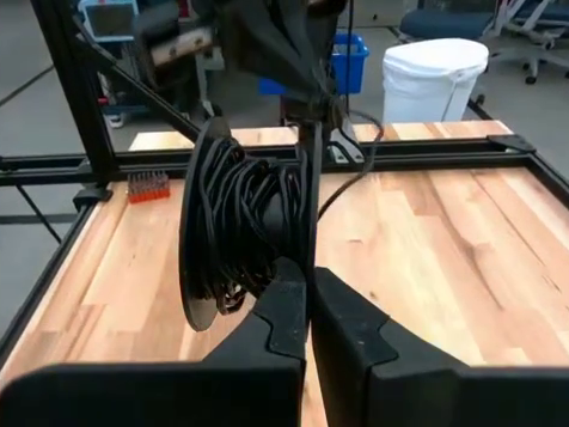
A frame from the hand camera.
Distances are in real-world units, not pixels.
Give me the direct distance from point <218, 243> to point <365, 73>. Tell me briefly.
About 324.6 centimetres.
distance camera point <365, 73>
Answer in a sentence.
It's roughly 308.4 centimetres from the lens.
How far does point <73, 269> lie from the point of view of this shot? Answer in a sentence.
It's roughly 49.5 centimetres from the lens.
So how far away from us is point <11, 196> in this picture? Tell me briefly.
Somewhere near 196.8 centimetres.
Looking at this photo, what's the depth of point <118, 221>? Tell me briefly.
57.3 centimetres from the camera.
